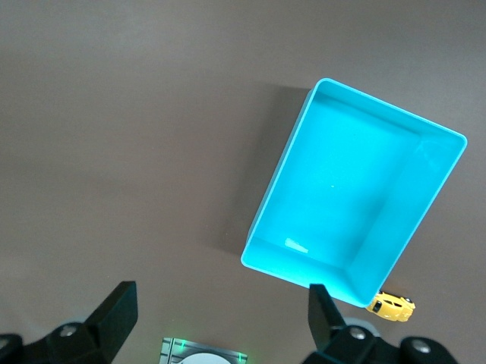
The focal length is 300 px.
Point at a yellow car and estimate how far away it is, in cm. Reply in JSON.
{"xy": [392, 307], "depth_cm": 58.7}
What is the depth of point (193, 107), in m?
0.522
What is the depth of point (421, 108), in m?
0.509
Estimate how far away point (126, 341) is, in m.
0.676
